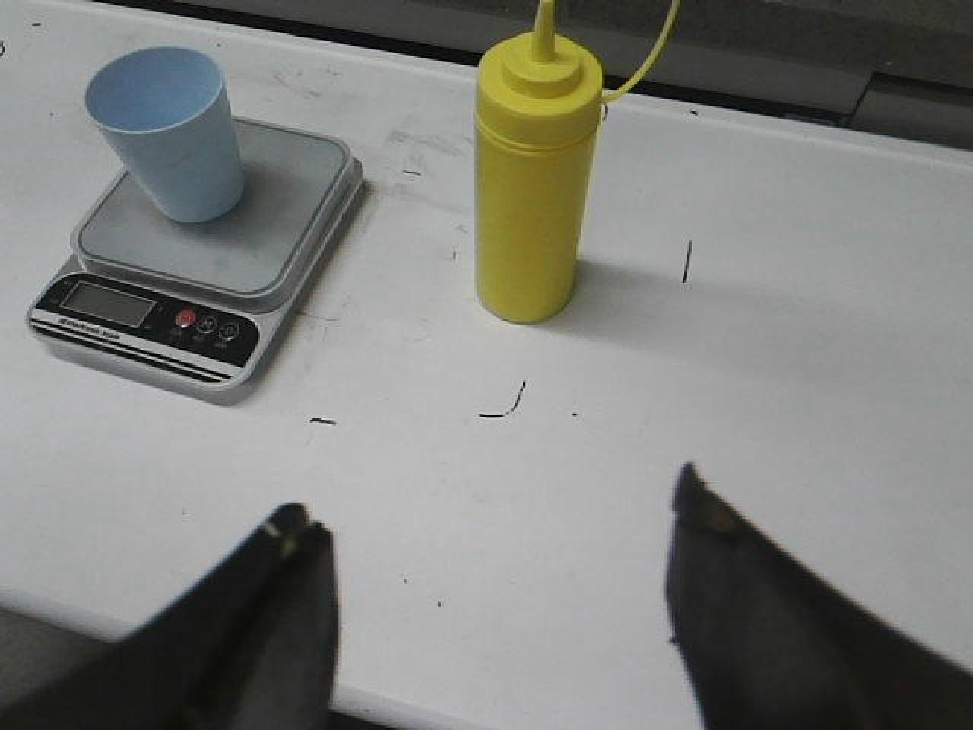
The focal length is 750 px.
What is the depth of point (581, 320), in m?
0.479
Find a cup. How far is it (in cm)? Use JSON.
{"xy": [157, 102], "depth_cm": 45.1}
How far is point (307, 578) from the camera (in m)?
0.102
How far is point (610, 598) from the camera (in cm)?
38.1
